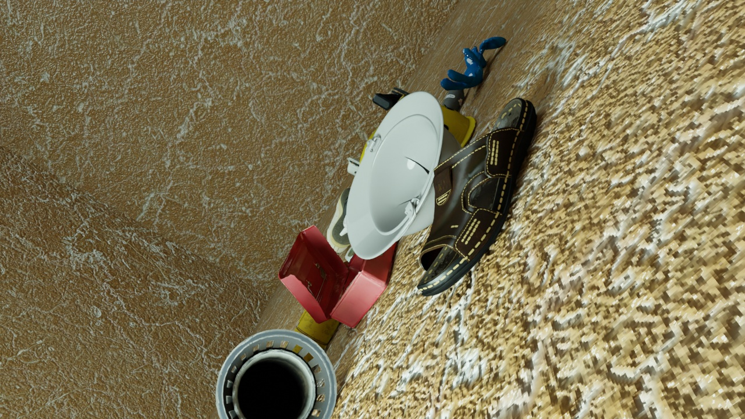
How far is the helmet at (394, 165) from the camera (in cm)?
80.3
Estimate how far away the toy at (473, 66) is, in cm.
106.6
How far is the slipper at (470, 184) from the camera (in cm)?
60.1
